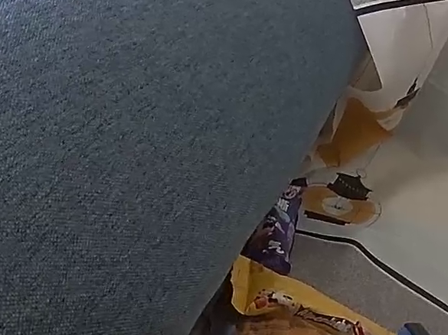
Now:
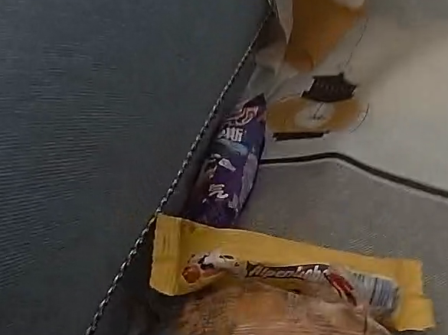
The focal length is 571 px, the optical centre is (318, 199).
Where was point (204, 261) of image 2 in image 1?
[271, 296]
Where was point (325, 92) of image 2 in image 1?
[345, 189]
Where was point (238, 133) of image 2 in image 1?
[285, 204]
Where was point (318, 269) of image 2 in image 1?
[345, 322]
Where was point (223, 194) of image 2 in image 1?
[280, 250]
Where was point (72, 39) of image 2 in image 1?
[268, 125]
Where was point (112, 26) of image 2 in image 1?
[283, 120]
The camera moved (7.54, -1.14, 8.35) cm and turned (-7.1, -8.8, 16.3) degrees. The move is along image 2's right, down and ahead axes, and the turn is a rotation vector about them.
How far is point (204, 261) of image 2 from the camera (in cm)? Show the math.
Same point in image 1: (271, 296)
Lens distortion: small
Without the rotation = (271, 296) rotated by (7.1, 8.8, -16.3) degrees = (377, 222)
Parallax in x = 377 - 204 = 173 px
Pixels from centre = 377 - 318 = 59 px
Depth = (focal length × move right - pixels from centre × move ahead) / parallax = (571 × 7.54 - 59 × 8.35) / 173 = (4305.34 - 492.65) / 173 = 3812.69 / 173 = 22.0 cm
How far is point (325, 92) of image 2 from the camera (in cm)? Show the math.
Same point in image 1: (345, 189)
Lens distortion: small
Without the rotation = (345, 189) rotated by (7.1, 8.8, -16.3) degrees = (420, 98)
Parallax in x = 420 - 325 = 95 px
Pixels from centre = 420 - 318 = 102 px
Depth = (focal length × move right - pixels from centre × move ahead) / parallax = (571 × 7.54 - 102 × 8.35) / 95 = (4305.34 - 851.7) / 95 = 3453.64 / 95 = 36.4 cm
